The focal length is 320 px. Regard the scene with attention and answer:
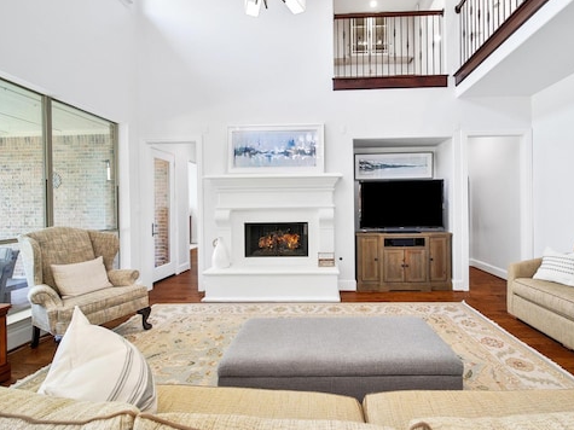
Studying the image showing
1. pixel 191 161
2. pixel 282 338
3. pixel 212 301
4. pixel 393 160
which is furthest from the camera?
pixel 191 161

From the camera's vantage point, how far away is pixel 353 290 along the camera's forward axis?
14.8ft

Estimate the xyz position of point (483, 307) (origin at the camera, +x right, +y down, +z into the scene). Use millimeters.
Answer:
(2330, 1091, 3595)

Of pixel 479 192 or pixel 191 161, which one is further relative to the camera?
pixel 191 161

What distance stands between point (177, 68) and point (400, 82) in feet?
10.5

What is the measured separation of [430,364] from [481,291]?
321 centimetres

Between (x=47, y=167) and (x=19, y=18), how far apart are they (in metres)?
1.33

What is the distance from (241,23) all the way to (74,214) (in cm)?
334

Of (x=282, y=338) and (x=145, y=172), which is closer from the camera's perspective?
(x=282, y=338)

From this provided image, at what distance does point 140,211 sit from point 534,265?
5.04m

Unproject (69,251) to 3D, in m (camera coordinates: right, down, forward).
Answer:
(-2.03, 0.35, 3.26)

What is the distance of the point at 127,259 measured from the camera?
4.64 meters

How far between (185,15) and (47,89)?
7.65 ft

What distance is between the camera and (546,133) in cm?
389

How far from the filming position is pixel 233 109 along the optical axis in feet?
15.5

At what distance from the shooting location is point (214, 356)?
2.66 meters

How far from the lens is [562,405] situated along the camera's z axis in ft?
3.65

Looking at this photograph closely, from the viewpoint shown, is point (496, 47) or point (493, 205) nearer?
point (496, 47)

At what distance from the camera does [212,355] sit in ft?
8.80

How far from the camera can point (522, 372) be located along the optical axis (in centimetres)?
216

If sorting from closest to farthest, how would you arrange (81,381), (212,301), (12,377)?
(81,381)
(12,377)
(212,301)

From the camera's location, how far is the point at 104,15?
4.21m

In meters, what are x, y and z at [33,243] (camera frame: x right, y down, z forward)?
(-2.13, 0.24, 2.96)
